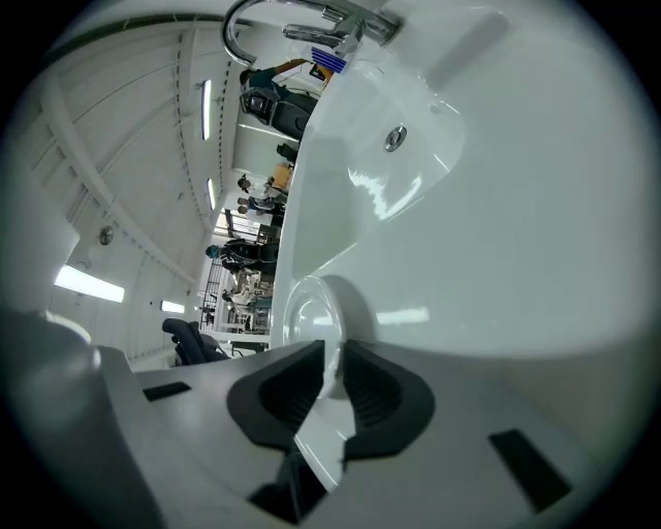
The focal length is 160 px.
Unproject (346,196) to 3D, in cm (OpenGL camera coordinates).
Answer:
(4.1, 20.0, -42.7)

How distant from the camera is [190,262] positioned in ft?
12.498

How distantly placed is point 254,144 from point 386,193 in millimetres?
6293

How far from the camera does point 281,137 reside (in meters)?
4.159

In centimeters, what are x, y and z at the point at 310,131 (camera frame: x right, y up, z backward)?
(-10.4, 63.0, -59.3)

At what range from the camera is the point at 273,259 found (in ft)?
8.736

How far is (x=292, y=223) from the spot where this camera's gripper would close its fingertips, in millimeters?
366

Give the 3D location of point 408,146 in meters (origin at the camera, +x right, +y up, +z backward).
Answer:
(0.164, 0.259, -0.267)

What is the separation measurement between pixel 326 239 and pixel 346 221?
0.240ft

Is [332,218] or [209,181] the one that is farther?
[209,181]

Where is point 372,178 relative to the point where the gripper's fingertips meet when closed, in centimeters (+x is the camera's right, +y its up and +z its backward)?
(11.2, 28.5, -26.6)

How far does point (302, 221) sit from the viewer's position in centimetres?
40.0

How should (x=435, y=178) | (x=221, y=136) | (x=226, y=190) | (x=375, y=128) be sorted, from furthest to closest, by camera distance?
(x=226, y=190), (x=221, y=136), (x=375, y=128), (x=435, y=178)

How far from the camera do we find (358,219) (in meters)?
0.386

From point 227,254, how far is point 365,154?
2532mm

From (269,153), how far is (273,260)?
14.932 feet

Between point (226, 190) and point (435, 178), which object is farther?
point (226, 190)

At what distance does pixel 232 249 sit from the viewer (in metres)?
2.231

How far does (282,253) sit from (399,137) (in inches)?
16.01

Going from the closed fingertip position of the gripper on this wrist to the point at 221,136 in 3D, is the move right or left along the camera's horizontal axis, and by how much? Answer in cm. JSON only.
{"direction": "left", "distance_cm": 357.7}

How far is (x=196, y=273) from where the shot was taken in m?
3.994

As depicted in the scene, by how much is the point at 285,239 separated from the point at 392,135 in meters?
0.386

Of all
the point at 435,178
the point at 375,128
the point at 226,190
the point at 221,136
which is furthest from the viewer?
the point at 226,190

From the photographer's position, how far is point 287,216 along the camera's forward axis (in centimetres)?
43.5

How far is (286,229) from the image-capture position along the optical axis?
0.414 metres
